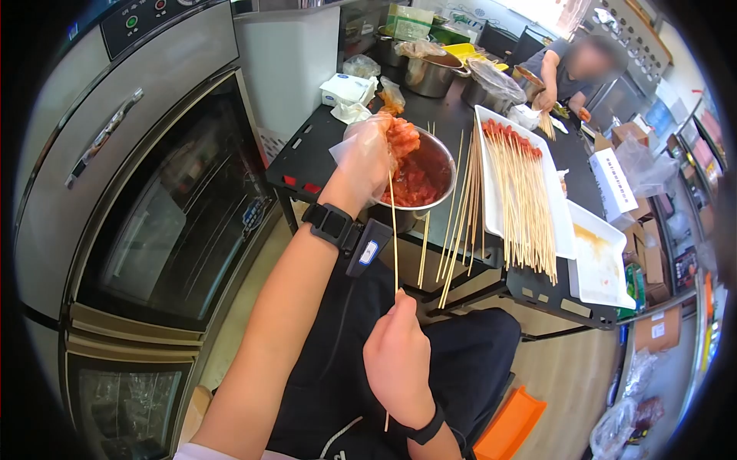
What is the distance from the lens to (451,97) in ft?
2.022

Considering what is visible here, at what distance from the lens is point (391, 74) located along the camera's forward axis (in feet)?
2.162

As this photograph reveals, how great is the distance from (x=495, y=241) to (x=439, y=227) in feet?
0.389

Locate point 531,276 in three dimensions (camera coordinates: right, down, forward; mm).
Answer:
(310, 90, 385)

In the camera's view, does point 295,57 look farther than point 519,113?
No

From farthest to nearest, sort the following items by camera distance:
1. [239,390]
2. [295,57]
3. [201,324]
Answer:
[201,324], [295,57], [239,390]

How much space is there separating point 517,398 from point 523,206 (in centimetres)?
75.9

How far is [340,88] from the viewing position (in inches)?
18.35

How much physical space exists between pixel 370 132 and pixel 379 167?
4.2 cm

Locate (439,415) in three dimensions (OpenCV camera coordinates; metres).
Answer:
(0.077, 0.215, 0.205)

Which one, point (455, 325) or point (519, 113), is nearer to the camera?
point (455, 325)

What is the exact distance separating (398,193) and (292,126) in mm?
371

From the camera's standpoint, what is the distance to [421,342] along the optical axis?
0.200m

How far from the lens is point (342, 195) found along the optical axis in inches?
9.49

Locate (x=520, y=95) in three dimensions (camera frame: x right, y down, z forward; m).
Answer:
(0.417, -0.383, 0.491)

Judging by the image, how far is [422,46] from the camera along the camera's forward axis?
0.449 meters

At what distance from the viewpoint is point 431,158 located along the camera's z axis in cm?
36.5

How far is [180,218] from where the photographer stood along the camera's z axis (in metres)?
0.398

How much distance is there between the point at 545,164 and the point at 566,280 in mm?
309

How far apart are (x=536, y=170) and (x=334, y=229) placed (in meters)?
0.544

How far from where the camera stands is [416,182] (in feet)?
1.299

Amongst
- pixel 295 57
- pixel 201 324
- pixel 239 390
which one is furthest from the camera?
pixel 201 324
